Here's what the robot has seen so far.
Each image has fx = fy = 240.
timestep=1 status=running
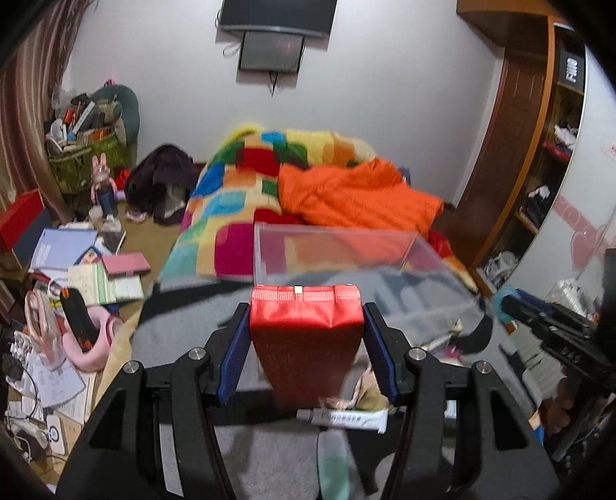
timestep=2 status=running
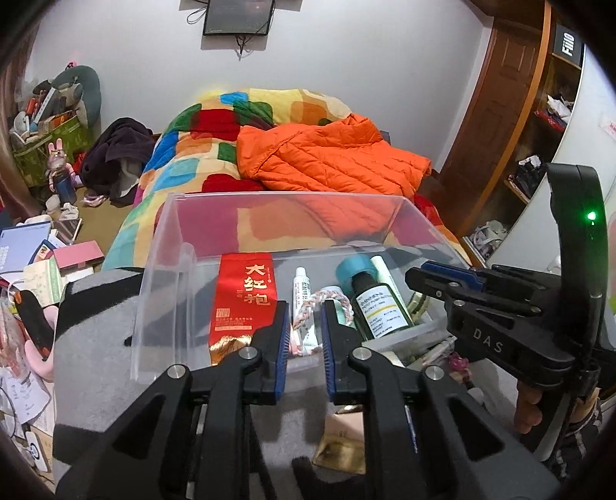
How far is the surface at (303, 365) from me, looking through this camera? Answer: Approximately 0.10 metres.
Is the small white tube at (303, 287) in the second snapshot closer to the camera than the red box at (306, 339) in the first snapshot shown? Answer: No.
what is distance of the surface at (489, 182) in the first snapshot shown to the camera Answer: Approximately 1.73 metres.
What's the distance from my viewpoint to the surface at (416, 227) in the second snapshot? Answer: Approximately 0.25 metres.
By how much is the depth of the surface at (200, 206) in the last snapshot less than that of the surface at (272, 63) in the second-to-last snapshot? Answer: 0.98 metres.
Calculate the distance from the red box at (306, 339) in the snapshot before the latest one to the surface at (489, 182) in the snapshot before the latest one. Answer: Approximately 2.50 metres.
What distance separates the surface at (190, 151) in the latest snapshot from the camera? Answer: Approximately 0.55 metres.
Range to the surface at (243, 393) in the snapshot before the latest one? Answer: Approximately 0.19 metres.
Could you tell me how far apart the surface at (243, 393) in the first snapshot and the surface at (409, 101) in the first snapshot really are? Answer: Approximately 2.09 metres.
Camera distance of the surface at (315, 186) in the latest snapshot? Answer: Approximately 0.48 metres.
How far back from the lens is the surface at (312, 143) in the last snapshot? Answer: Approximately 0.53 metres.
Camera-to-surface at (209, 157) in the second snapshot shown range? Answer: Approximately 0.55 metres.
